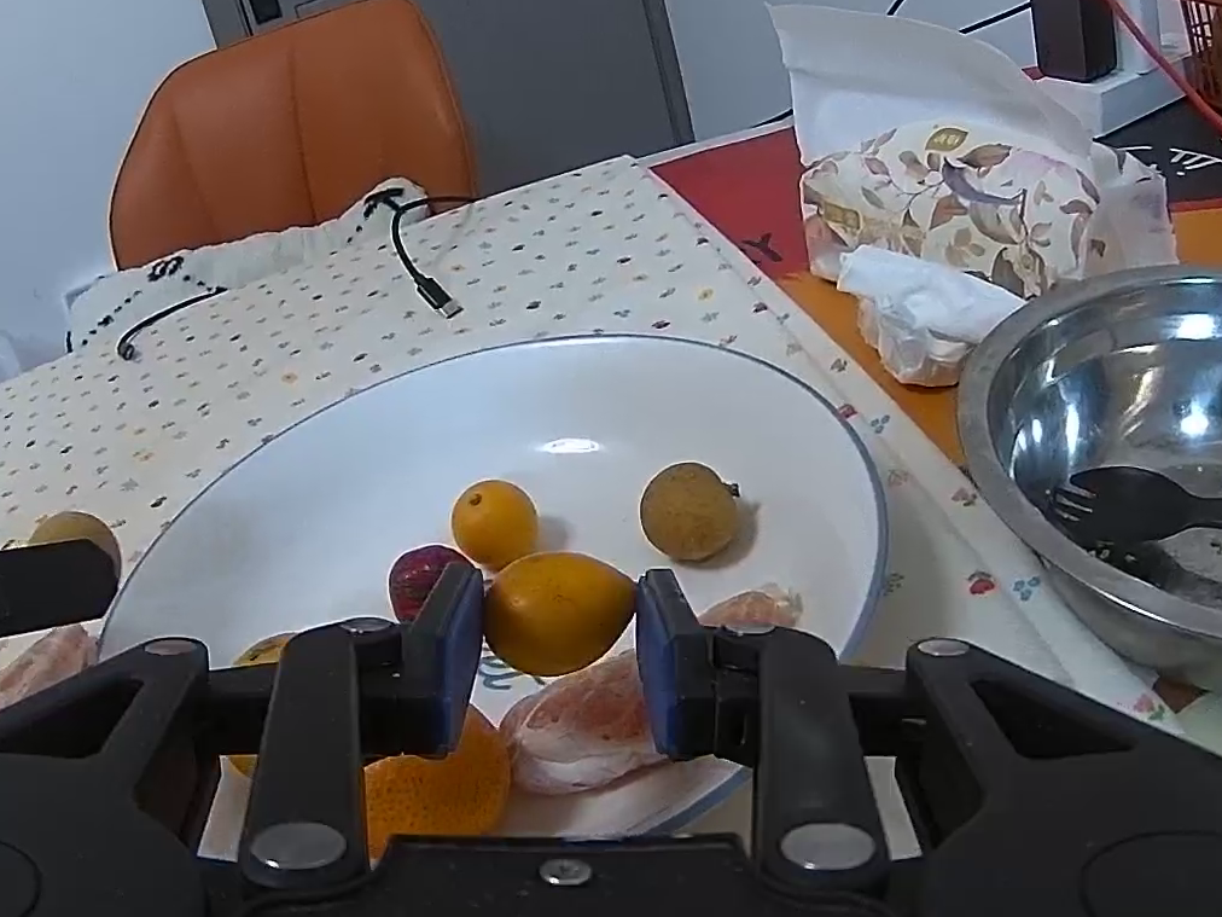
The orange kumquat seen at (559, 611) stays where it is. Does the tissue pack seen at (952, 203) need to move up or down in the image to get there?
Down.
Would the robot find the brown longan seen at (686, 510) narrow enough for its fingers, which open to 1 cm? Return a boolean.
False
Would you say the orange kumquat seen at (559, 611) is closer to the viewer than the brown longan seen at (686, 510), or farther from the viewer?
Closer.
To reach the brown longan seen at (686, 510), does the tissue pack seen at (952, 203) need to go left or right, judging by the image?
Left.
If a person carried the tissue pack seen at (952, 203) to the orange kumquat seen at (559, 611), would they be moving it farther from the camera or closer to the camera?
Closer.
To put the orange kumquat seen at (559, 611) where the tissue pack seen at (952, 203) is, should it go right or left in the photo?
Right.
